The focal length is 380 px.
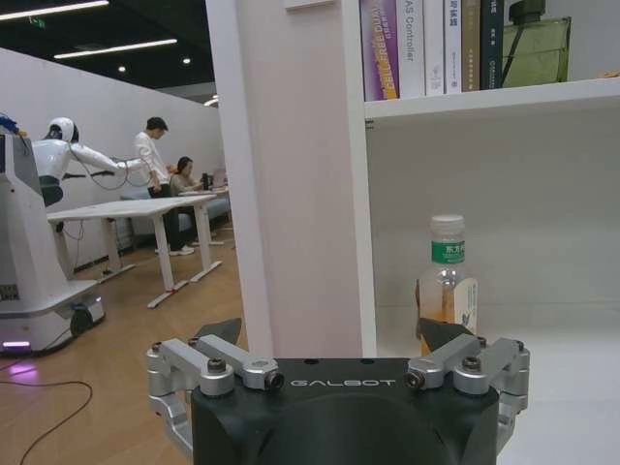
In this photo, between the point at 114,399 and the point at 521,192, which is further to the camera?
the point at 114,399

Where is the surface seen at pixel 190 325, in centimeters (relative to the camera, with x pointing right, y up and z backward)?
(-79.7, -58.2, -252.9)

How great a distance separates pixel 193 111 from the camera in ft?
20.86

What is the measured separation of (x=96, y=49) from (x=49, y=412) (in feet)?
20.71

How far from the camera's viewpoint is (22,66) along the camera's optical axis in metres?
3.57

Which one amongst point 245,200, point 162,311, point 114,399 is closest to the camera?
point 245,200

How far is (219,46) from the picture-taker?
66.7 centimetres

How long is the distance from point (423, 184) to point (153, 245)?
491.9cm

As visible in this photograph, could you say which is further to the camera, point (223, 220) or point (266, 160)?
point (223, 220)

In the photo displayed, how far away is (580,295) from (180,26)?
22.789ft

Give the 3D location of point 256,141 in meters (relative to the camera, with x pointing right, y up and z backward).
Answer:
(-0.100, 0.178, -0.704)

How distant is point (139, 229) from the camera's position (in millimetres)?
4933

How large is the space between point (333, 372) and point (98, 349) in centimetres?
258.7

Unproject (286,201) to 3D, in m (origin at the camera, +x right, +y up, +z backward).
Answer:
(-0.045, 0.070, -0.720)

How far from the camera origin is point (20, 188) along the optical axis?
6.995ft

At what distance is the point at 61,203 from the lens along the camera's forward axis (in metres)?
3.79

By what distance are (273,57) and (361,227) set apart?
1.286 ft

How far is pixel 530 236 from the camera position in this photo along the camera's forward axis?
25.64 inches

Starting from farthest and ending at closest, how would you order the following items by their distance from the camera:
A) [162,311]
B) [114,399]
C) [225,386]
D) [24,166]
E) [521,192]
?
1. [162,311]
2. [24,166]
3. [114,399]
4. [521,192]
5. [225,386]

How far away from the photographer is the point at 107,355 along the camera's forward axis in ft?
7.28

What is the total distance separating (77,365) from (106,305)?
0.94m

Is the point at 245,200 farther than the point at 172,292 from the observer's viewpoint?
No

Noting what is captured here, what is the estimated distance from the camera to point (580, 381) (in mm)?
455
